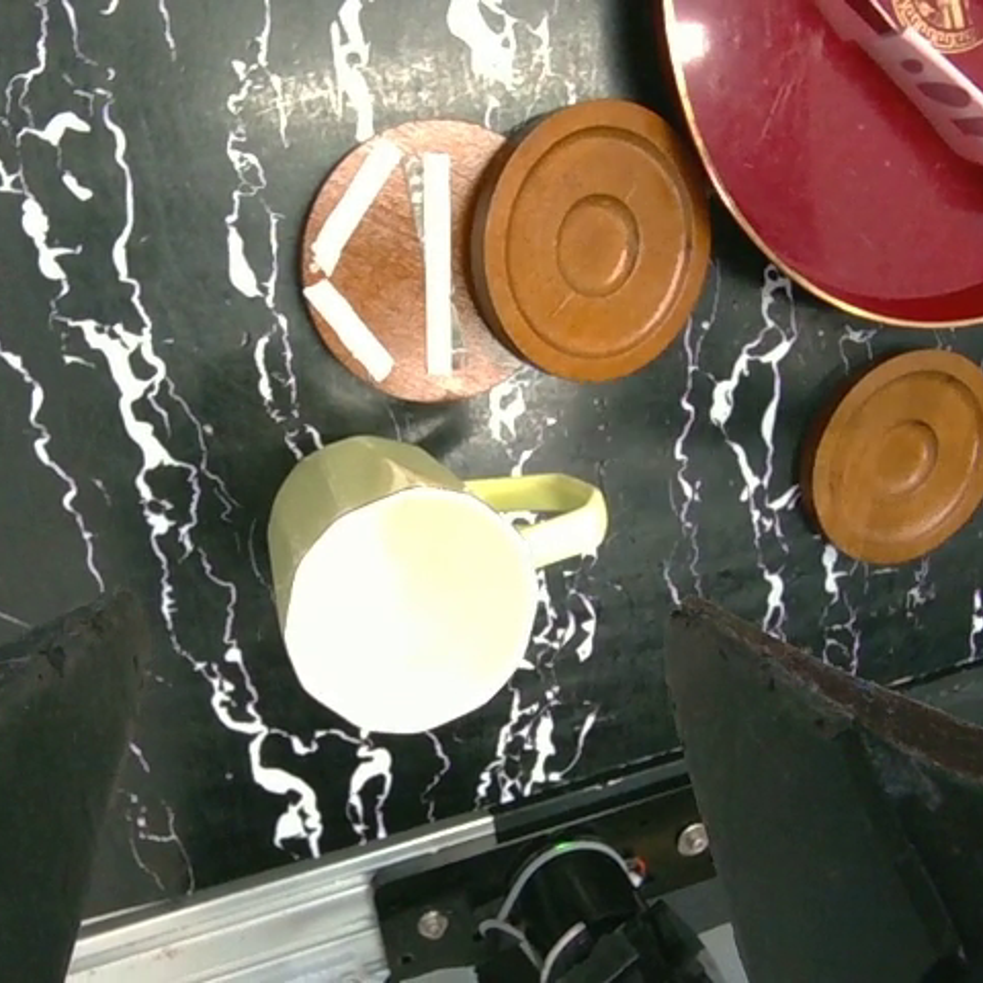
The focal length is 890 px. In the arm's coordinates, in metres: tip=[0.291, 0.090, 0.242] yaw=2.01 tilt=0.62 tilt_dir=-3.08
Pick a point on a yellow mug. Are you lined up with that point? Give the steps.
Yellow mug: at (404, 564)
Going straight down, the gripper lands at: (264, 377)
Error right in the picture ~ 0.029 m
Error up in the picture ~ -0.040 m
Picture right, in the arm's axes = (cos(yaw), sin(yaw)) = (cos(2.01), sin(2.01)) = (-0.425, 0.905)
Picture up, in the arm's axes = (-sin(yaw), cos(yaw)) = (-0.905, -0.425)
Move = error right * picture right + error up * picture up = 0.029 * (-0.425, 0.905) + (-0.040) * (-0.905, -0.425) = (0.024, 0.043) m
Goal = tip + move = (0.291, 0.090) + (0.024, 0.043) = (0.315, 0.133) m
Length of the move = sqrt(0.024**2 + 0.043**2) = 0.049 m
Lined up (within 0.02 m)? 0.049 >= 0.02, so no
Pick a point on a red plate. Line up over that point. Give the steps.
Red plate: at (887, 224)
Going straight down, the gripper lands at: (264, 377)
Error right in the picture ~ 0.283 m
Error up in the picture ~ 0.061 m
Picture right, in the arm's axes = (cos(yaw), sin(yaw)) = (cos(2.01), sin(2.01)) = (-0.425, 0.905)
Picture up, in the arm's axes = (-sin(yaw), cos(yaw)) = (-0.905, -0.425)
Move = error right * picture right + error up * picture up = 0.283 * (-0.425, 0.905) + 0.061 * (-0.905, -0.425) = (-0.175, 0.230) m
Goal = tip + move = (0.291, 0.090) + (-0.175, 0.230) = (0.116, 0.320) m
Length of the move = sqrt((-0.175)**2 + 0.230**2) = 0.289 m
Lined up to begin with (within 0.02 m)? 0.289 >= 0.02, so no
